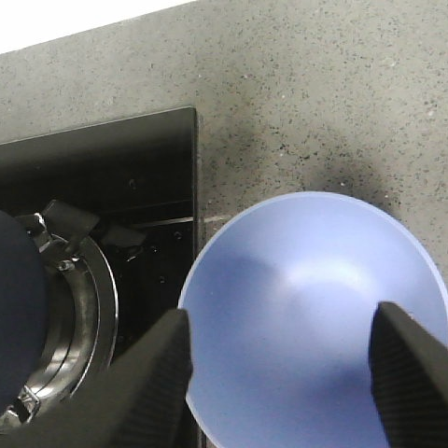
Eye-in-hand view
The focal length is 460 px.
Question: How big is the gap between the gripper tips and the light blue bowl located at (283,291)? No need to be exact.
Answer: 19 cm

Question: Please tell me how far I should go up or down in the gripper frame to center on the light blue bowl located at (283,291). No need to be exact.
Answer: down: 9 cm

